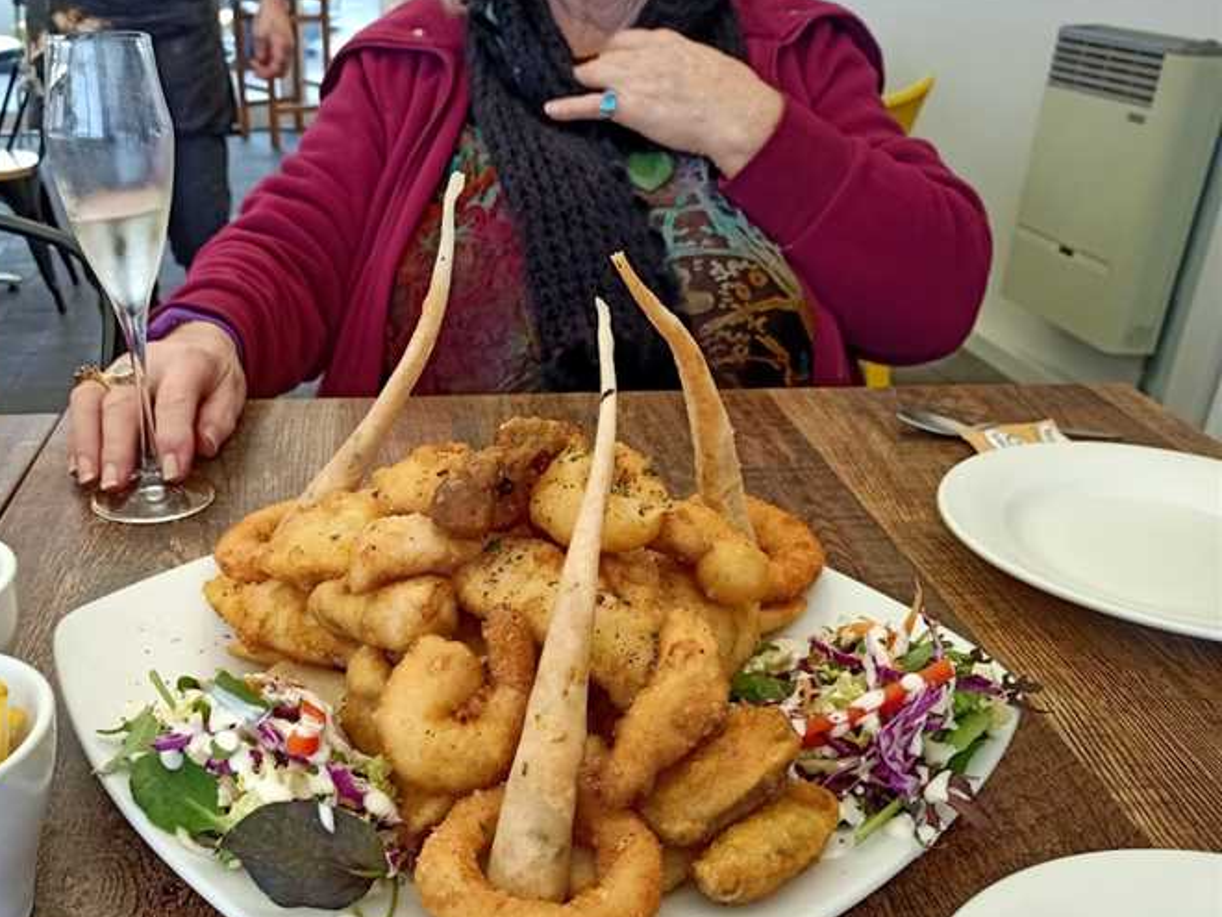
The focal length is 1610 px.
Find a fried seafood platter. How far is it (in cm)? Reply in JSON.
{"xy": [530, 721], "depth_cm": 48.6}
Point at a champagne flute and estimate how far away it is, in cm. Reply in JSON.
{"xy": [119, 217], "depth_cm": 79.3}
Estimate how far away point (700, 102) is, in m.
1.034
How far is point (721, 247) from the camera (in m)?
1.083
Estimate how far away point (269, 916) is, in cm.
48.6
